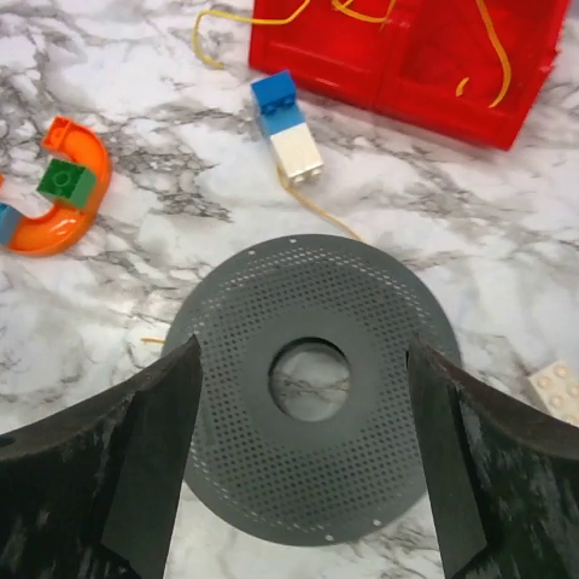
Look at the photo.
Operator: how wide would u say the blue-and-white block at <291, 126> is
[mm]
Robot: 36
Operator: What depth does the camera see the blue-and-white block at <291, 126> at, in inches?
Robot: 15.3
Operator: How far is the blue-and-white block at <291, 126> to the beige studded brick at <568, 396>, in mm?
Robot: 300
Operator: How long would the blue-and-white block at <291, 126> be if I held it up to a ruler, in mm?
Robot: 85
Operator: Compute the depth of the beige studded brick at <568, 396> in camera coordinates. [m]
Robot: 0.346
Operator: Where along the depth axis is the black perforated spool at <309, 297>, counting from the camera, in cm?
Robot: 32.2
